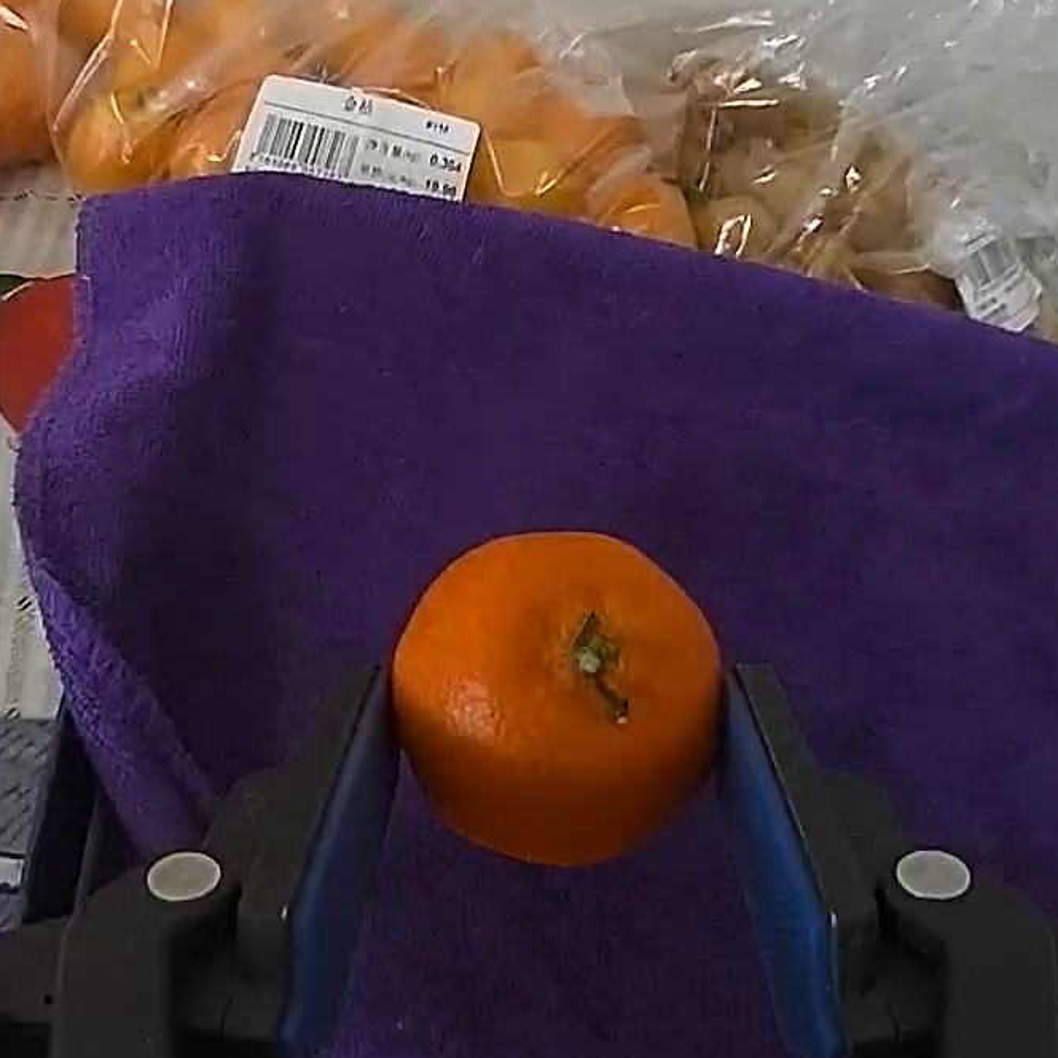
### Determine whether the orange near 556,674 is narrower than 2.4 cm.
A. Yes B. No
B.

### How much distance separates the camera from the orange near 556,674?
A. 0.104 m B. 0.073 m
A.

